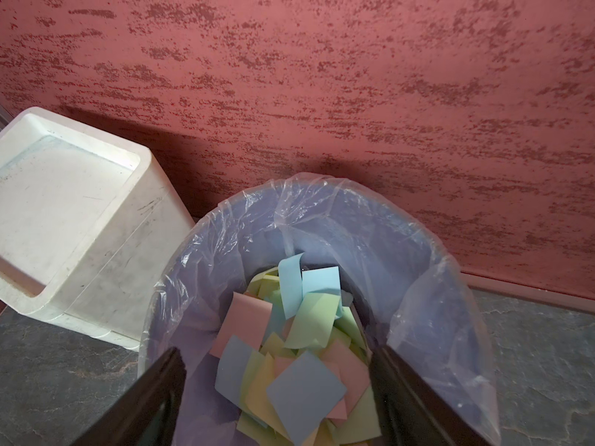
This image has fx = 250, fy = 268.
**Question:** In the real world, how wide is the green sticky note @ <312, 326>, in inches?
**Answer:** Roughly 1.8 in.

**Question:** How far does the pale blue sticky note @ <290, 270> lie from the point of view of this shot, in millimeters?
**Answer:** Roughly 322 mm.

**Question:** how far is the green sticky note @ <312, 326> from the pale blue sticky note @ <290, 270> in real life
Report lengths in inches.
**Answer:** Roughly 2.6 in.

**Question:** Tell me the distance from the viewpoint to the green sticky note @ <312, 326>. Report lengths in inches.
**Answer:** Roughly 11.7 in.

